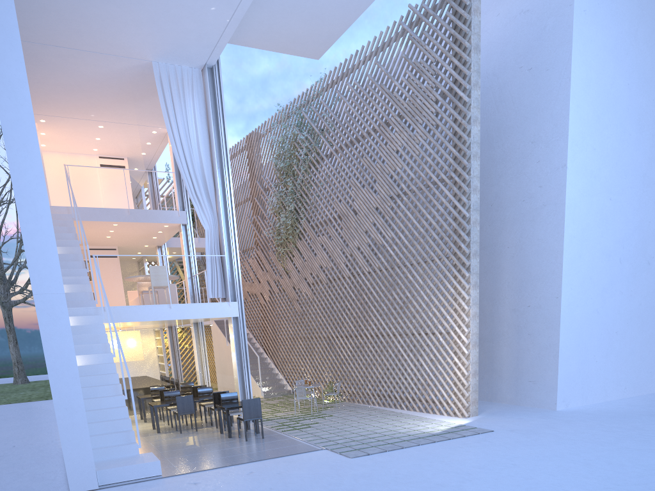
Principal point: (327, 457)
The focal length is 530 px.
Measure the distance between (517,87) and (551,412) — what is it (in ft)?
11.4

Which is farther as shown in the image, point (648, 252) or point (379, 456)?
point (648, 252)

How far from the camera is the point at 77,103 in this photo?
20.0ft

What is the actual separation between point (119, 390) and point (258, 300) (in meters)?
5.00

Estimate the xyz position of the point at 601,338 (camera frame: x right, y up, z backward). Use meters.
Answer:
(3.11, 1.35, -5.98)

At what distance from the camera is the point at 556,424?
5.15 meters

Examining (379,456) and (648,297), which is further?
(648,297)

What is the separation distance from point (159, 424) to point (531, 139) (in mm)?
5269

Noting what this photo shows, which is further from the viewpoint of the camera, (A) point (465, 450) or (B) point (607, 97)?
(B) point (607, 97)

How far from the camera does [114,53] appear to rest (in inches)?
199

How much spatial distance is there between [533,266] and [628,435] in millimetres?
2341

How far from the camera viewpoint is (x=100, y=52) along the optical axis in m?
5.03

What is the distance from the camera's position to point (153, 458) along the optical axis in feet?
13.7

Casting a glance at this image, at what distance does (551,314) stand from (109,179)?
21.8ft

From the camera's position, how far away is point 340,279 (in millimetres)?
7195

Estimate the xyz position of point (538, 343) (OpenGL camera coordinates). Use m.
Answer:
(2.38, 1.28, -5.92)

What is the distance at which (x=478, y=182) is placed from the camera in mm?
5265

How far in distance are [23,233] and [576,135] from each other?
16.8ft

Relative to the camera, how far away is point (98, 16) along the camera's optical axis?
14.7 feet

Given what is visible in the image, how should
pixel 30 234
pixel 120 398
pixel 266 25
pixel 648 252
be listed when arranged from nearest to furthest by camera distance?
pixel 30 234, pixel 120 398, pixel 266 25, pixel 648 252

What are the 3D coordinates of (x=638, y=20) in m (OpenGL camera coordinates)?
(3.16, 4.44, -5.34)

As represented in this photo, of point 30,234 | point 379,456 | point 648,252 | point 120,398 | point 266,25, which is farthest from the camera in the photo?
point 648,252

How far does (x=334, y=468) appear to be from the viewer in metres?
4.04
